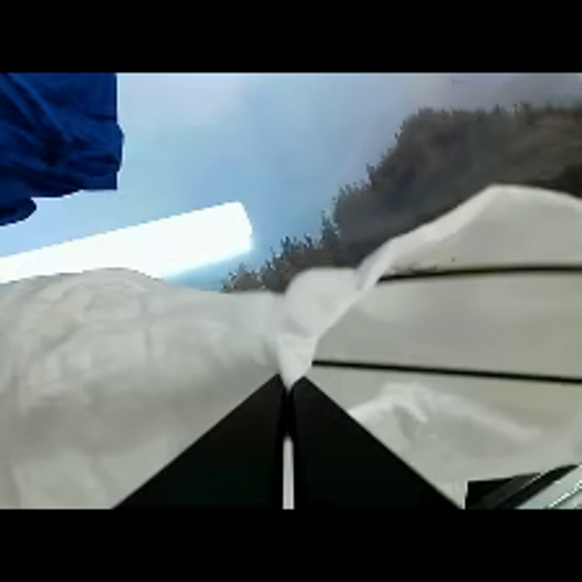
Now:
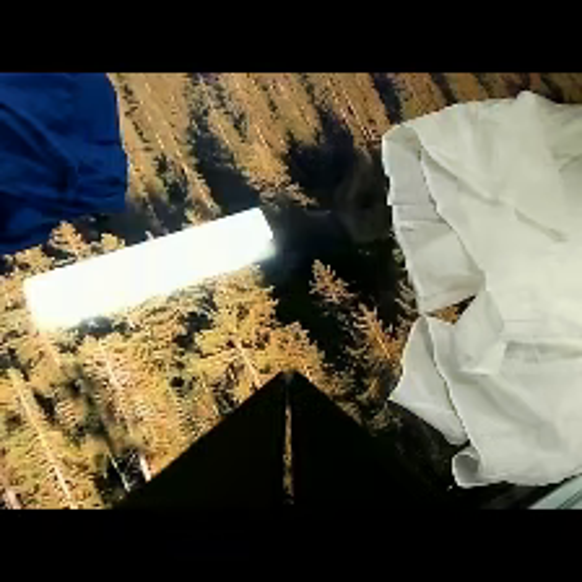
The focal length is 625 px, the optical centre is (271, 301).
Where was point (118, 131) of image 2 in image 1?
[115, 107]
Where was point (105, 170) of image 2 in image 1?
[98, 146]
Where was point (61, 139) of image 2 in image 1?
[55, 110]
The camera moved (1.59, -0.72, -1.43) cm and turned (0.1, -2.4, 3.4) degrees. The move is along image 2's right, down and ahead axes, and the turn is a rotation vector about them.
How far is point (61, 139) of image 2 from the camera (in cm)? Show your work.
Same point in image 1: (55, 110)
Lens distortion: small
Corrected for the turn = (55, 110) rotated by (-0.1, 2.4, -3.4) degrees = (73, 126)
Parallax in y = 126 - 139 = -13 px
Pixels from centre = 126 - 301 = -175 px
Depth = (focal length * move down - pixels from centre * move ahead) / parallax = (625 * (-0.72) - (-175) * (-1.43)) / (-13) = (-450 - 250.25) / (-13) = -700.25 / (-13) = 53.9 cm
